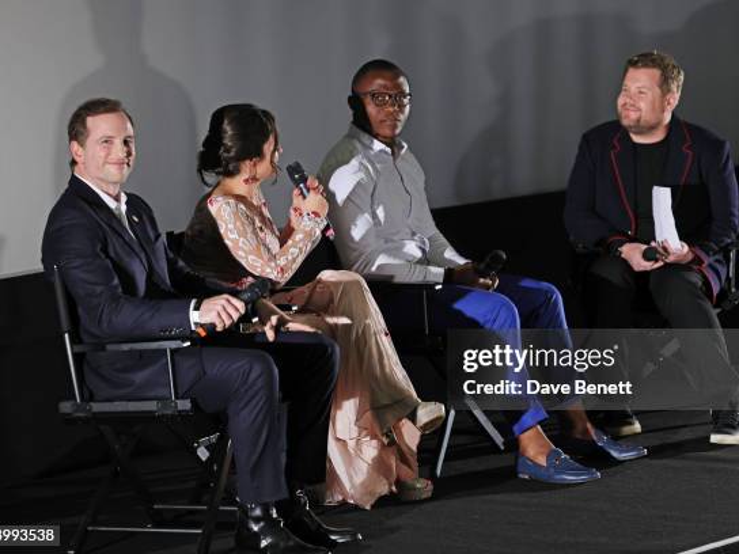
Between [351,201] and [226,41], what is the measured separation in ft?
4.12

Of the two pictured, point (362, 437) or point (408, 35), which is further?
point (408, 35)

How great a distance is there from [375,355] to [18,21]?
172 centimetres

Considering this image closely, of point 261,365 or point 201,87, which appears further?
point 201,87

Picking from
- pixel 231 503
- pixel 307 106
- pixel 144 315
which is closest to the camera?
pixel 144 315

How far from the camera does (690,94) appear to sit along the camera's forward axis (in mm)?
12449

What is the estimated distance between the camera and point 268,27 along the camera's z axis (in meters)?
9.64

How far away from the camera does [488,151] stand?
11.2 metres

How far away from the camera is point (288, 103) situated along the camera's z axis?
9.78 metres

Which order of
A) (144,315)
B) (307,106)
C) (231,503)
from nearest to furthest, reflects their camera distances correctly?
(144,315) → (231,503) → (307,106)

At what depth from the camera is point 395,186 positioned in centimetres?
867

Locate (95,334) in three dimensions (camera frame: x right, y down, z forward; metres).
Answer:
(-0.74, 0.16, 6.91)

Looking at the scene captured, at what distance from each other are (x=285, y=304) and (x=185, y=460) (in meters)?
1.55

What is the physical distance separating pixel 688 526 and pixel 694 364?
81.5 inches

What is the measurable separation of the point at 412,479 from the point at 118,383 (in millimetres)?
1297

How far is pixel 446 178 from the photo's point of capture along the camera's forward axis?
10.9 metres

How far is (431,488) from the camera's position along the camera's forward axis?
26.1 ft

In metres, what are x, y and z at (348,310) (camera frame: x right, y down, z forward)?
(-0.06, 0.10, 7.85)

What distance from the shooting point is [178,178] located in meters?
9.18

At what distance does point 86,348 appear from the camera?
6.87 m

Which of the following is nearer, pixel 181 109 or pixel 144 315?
pixel 144 315

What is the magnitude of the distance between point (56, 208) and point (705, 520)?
2051 mm

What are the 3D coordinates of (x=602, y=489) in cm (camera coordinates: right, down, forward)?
(73, 66, 800)
